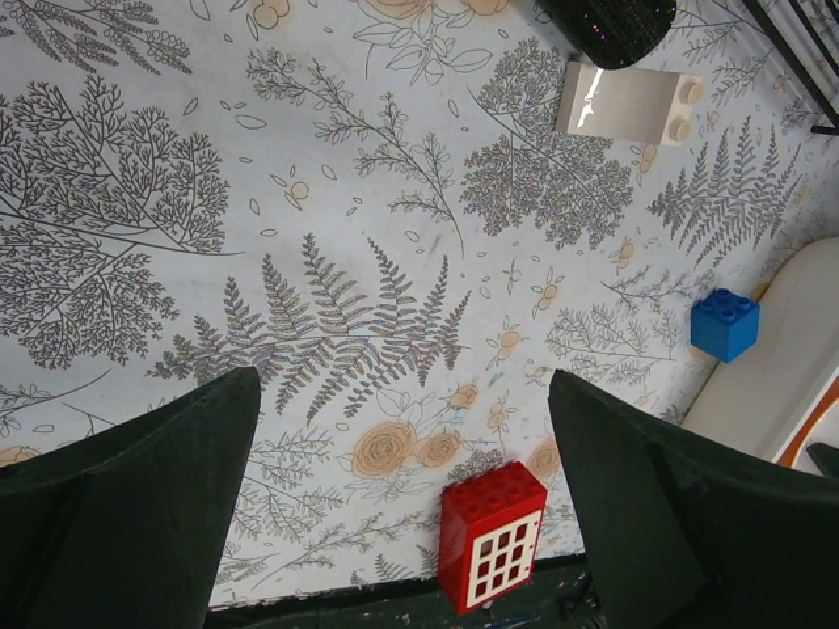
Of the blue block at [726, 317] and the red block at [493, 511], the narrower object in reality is the blue block.
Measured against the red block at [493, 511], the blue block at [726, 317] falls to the right in the image.
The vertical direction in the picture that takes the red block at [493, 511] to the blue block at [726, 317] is up.
